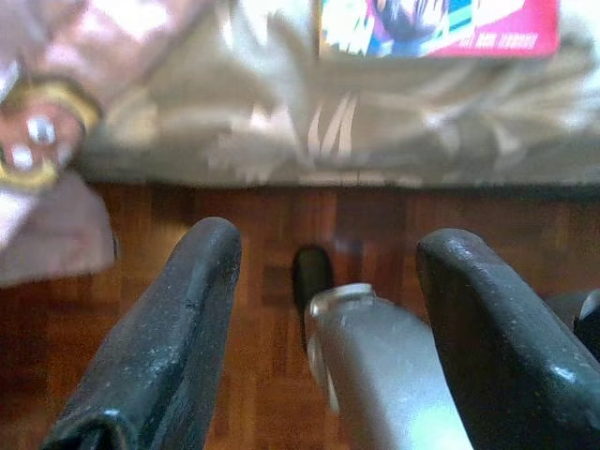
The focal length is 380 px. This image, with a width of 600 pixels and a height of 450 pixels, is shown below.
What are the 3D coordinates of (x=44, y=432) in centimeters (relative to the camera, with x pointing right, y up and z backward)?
(-48.0, -39.1, -72.0)

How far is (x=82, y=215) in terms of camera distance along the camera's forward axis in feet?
1.146

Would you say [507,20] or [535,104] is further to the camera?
[535,104]

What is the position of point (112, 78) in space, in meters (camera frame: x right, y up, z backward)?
(-0.119, 0.093, -0.242)

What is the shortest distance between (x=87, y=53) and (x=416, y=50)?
0.199 m

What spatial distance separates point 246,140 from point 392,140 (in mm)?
109

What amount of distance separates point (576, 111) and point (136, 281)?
0.677 m

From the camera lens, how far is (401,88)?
0.849ft

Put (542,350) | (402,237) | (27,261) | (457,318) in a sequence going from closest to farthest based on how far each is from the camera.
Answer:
1. (542,350)
2. (457,318)
3. (27,261)
4. (402,237)

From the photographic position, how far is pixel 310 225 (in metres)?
0.685

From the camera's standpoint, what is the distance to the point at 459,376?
0.261ft

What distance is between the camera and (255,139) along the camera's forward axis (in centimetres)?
28.6

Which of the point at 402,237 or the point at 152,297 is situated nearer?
the point at 152,297

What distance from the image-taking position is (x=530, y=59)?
0.249 m

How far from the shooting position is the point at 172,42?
23.8 centimetres

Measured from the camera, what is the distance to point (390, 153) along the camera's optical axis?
30.1cm

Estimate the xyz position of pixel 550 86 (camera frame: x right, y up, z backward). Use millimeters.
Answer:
(173, 95, -260)

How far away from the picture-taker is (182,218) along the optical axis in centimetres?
68.5

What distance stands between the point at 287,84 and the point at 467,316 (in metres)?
0.219

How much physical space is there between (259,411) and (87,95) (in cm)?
63.1

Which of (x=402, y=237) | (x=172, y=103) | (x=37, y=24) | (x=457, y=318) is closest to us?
(x=457, y=318)

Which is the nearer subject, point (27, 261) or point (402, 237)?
point (27, 261)

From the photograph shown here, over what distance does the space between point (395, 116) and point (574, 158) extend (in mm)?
165
